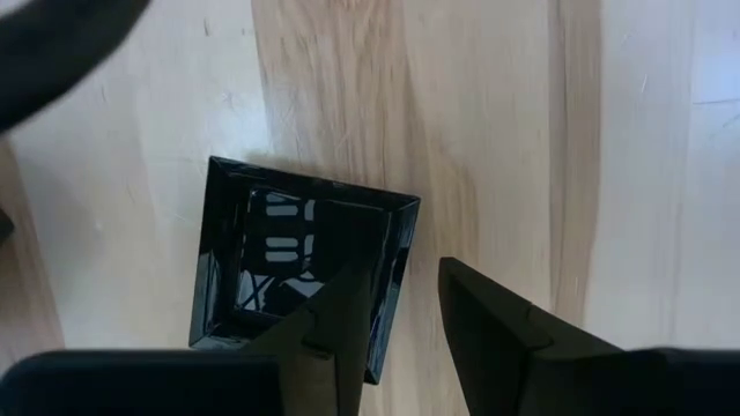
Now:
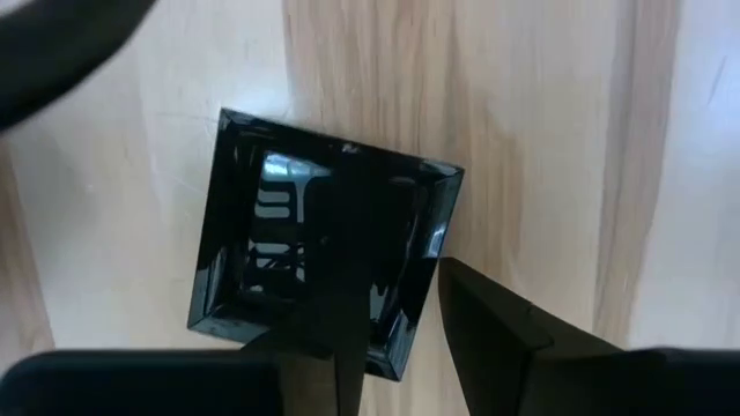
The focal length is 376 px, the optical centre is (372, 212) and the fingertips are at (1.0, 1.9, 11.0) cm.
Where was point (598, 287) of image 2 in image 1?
[552, 290]
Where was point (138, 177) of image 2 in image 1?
[140, 213]
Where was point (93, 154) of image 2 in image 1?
[99, 194]
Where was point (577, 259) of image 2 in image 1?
[532, 266]
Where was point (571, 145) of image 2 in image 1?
[518, 168]
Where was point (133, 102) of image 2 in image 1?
[134, 148]
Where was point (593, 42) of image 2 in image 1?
[530, 81]
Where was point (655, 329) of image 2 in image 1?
[604, 327]
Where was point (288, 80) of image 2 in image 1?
[267, 125]
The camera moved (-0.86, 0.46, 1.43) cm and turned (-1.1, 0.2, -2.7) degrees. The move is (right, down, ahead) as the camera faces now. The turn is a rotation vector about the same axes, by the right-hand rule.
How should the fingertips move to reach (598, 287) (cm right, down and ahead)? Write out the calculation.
Match in image 1: (552, 290)
Lens distortion: small
With the camera's turn undone = (552, 290) rotated by (1.1, -0.2, 2.7) degrees = (546, 291)
Disparity in x = 546 - 598 = -52 px
Pixels from centre = 546 - 372 = 174 px
Depth = (focal length * move right - pixels from centre * move ahead) / disparity = (376 * (-0.86) - 174 * 1.43) / (-52) = (-323.36 - 248.82) / (-52) = -572.18 / (-52) = 11.0 cm
Right of the camera = (x - centre x) * depth / focal length = (598 - 372) * 11.0 / 376 = 6.6 cm
Down from the camera = (y - centre y) * depth / focal length = (287 - 212) * 11.0 / 376 = 2.2 cm
Offset = (right, down, depth) - fingertips = (6.6, 2.2, 11.0) - (1.0, 1.9, 11.0) = (5.6, 0.3, 0.0) cm
Between the fingers? no
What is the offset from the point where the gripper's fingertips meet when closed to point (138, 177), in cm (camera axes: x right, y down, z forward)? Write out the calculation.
Match in image 1: (140, 213)
Lens distortion: small
With the camera's turn undone = (140, 213) rotated by (1.1, -0.2, 2.7) degrees = (138, 195)
Disparity in y = 195 - 177 = 18 px
Pixels from centre = 195 - 212 = -17 px
Depth = (focal length * move down - pixels from centre * move ahead) / disparity = (376 * 0.46 - (-17) * 1.43) / 18 = (172.96 - (-24.31)) / 18 = 197.27 / 18 = 11.0 cm
Right of the camera = (x - centre x) * depth / focal length = (138 - 372) * 11.0 / 376 = -6.8 cm
Down from the camera = (y - centre y) * depth / focal length = (177 - 212) * 11.0 / 376 = -1.0 cm
Offset = (right, down, depth) - fingertips = (-6.8, -1.0, 11.0) - (1.0, 1.9, 11.0) = (-7.8, -2.9, 0.0) cm
Between the fingers? no
